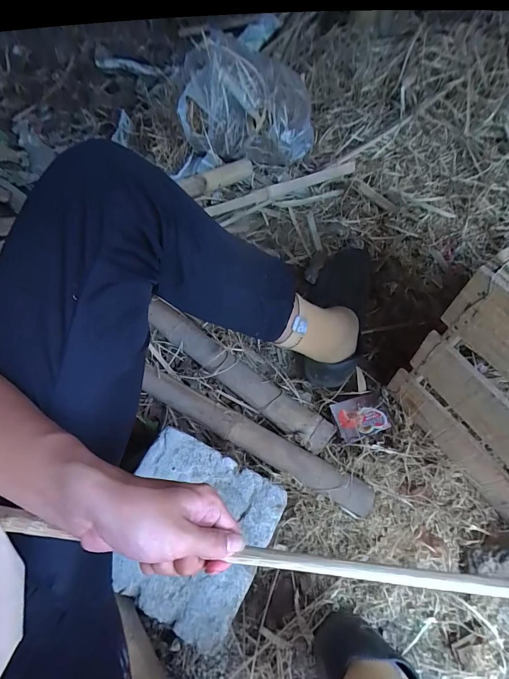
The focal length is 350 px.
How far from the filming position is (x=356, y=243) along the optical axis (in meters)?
0.77

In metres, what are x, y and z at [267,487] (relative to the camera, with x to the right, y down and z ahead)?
(0.017, 0.193, 0.456)

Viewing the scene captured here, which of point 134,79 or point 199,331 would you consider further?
point 134,79

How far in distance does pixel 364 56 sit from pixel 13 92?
3.130 feet

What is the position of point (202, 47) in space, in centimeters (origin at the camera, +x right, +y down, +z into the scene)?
(-9.6, -54.3, 65.0)

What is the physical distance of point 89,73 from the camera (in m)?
1.01

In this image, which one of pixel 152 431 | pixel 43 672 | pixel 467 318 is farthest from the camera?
pixel 152 431

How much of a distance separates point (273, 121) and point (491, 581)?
2.702 ft

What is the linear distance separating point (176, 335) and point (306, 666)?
0.51 metres

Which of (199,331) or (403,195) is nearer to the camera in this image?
(199,331)

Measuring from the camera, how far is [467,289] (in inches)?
13.19

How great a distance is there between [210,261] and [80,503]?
0.914 feet

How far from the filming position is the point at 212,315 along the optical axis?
1.530ft

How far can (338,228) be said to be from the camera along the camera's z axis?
79.3 cm

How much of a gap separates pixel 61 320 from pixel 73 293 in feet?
0.10

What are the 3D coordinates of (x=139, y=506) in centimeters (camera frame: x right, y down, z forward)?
(-8.0, 11.6, 24.3)

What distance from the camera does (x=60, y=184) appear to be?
34.0cm

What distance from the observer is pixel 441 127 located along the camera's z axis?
839 millimetres

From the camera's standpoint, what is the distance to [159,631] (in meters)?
0.47

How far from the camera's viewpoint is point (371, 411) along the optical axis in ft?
1.88

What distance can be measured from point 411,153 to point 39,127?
96.8 cm

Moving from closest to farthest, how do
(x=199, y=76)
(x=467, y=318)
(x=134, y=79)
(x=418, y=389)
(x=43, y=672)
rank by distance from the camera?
(x=43, y=672), (x=467, y=318), (x=418, y=389), (x=199, y=76), (x=134, y=79)

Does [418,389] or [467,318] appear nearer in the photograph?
[467,318]
